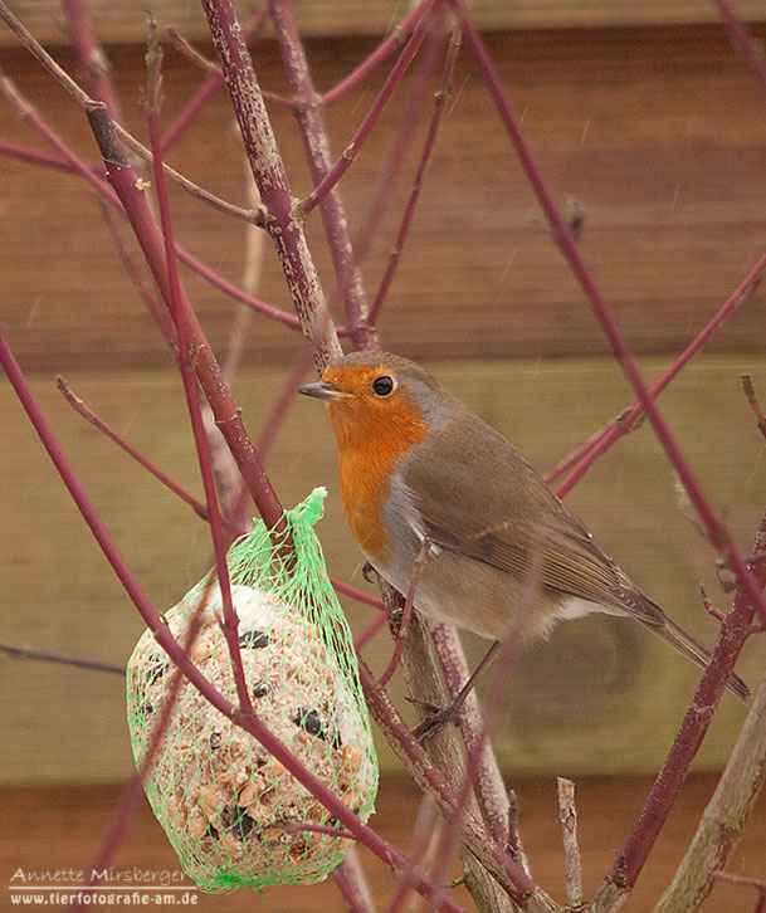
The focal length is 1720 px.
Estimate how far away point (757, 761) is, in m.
0.361
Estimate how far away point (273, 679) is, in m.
0.431
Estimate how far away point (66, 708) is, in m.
0.628
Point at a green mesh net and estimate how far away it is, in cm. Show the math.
Position in the image: (293, 703)
Edges: (240, 884), (312, 492)
Apparent span = sqrt((312 - 240)**2 + (884 - 492)**2) = 399 px
Real span ~ 10.0 cm
Depth = focal length * real span / apparent span = 1720 * 10.0 / 399 = 43.1 cm
